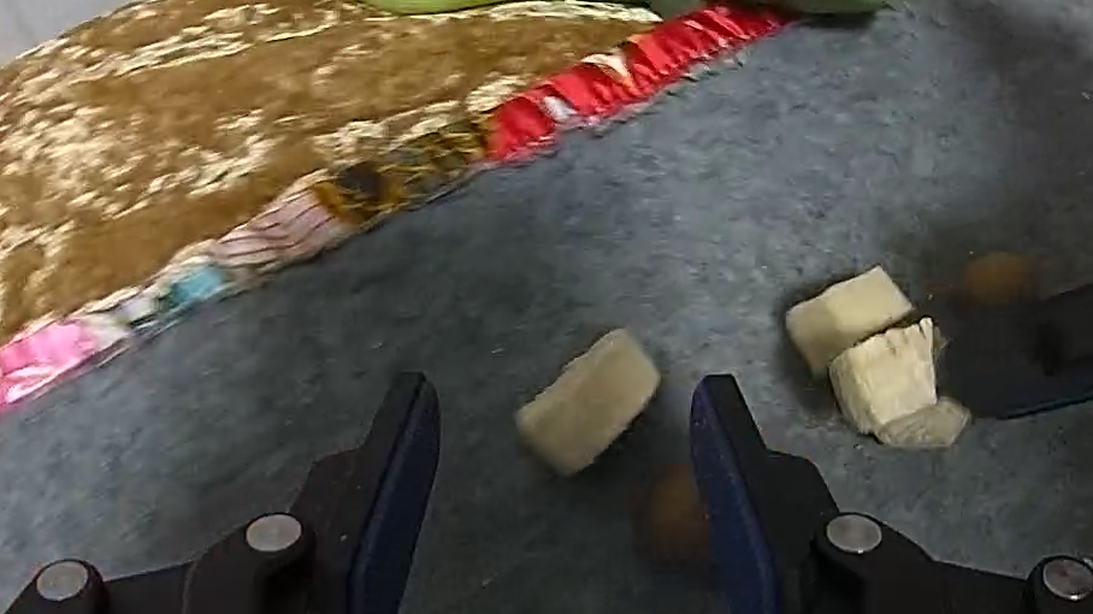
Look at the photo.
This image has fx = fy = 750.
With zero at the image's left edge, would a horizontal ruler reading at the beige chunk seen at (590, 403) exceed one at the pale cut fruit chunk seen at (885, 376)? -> No.
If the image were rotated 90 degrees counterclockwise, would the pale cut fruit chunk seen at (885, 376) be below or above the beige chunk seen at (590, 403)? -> Above.
